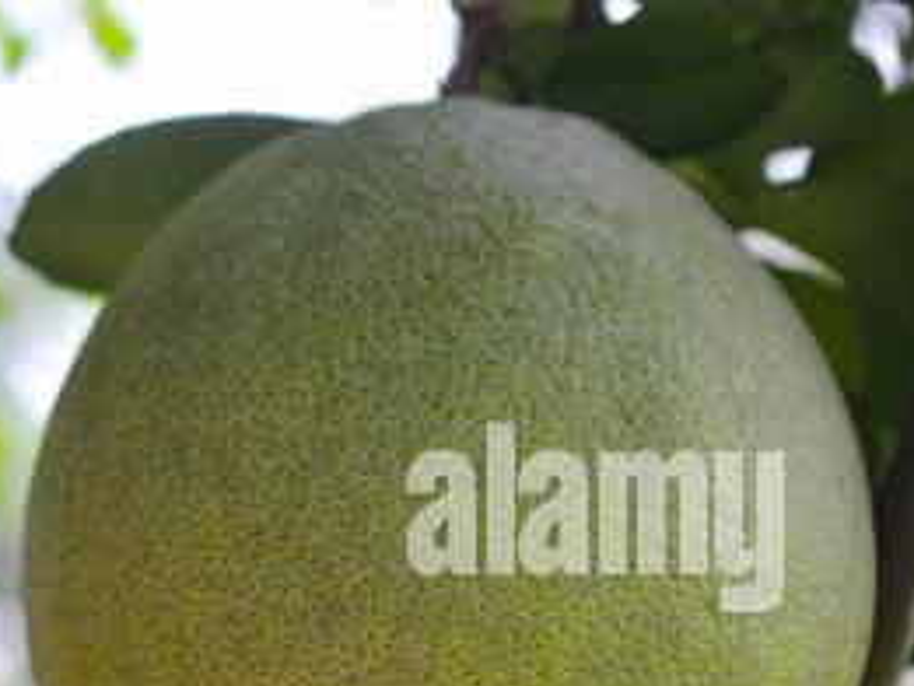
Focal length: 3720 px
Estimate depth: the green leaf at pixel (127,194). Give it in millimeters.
Maybe 749 mm.
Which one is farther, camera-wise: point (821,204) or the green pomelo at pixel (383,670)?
Point (821,204), it's more distant.
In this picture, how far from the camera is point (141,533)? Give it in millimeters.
It's roughly 624 mm from the lens.
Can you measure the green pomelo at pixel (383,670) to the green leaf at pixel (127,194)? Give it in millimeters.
Looks like 182 mm.
